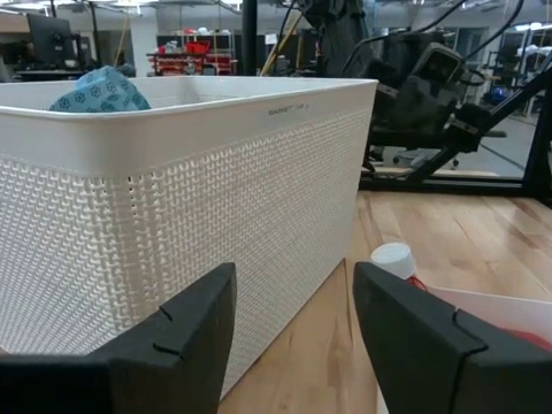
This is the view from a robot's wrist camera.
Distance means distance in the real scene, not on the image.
* **Euclidean point (x=305, y=197)–point (x=55, y=313):** 20.3 centimetres
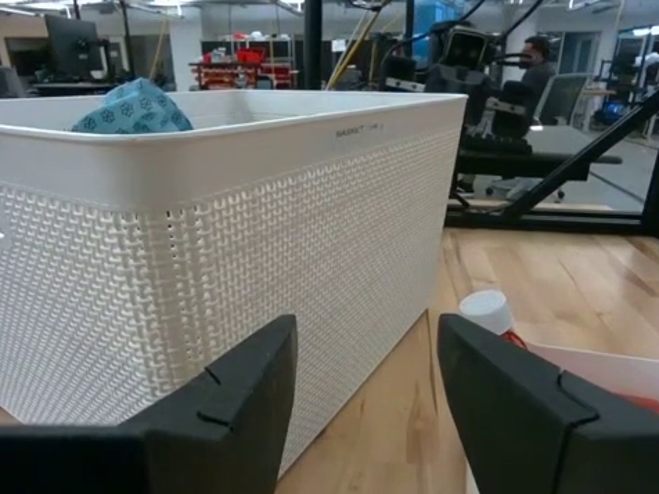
* **Euclidean point (x=489, y=259)–point (x=578, y=390):** 57.9 centimetres
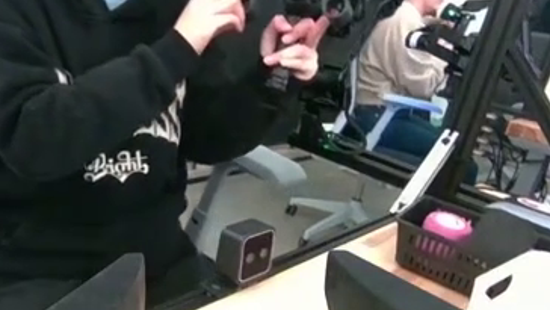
* **Euclidean point (x=15, y=26)–point (x=380, y=254):** 46.9 centimetres
